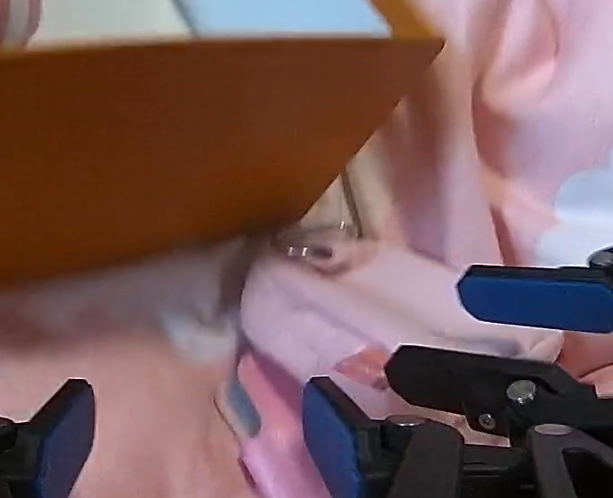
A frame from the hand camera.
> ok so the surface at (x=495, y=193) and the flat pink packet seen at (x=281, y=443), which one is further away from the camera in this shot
surface at (x=495, y=193)
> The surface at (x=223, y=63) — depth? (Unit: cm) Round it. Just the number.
18
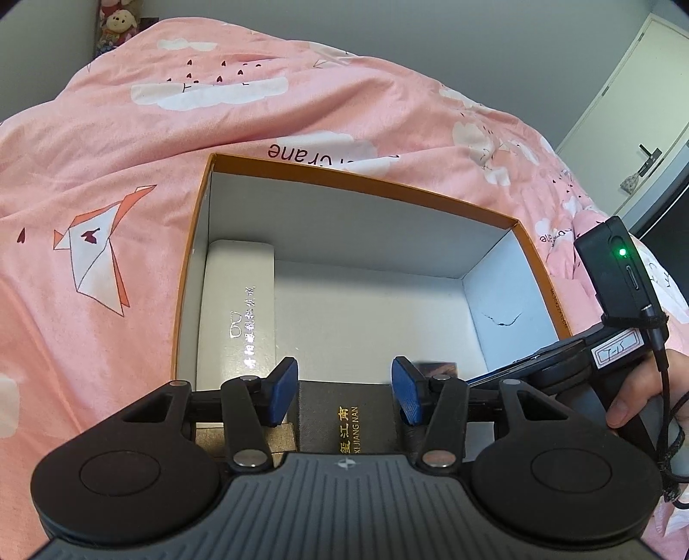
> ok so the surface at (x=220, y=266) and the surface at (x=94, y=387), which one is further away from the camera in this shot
surface at (x=220, y=266)
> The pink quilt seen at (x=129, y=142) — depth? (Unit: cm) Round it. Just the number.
25
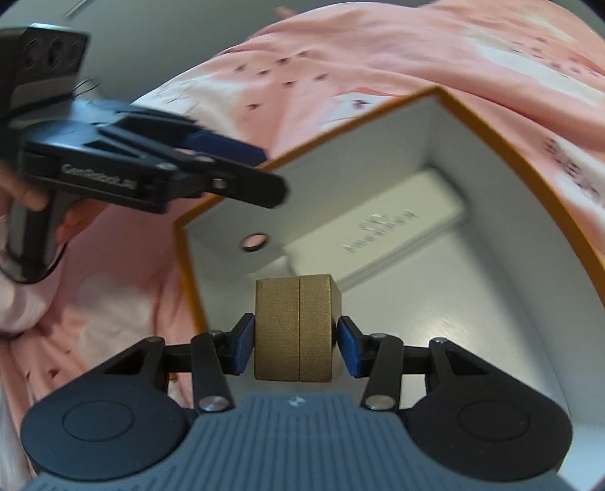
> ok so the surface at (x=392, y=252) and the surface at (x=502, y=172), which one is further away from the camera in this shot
surface at (x=392, y=252)
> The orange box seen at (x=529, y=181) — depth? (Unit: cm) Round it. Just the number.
13
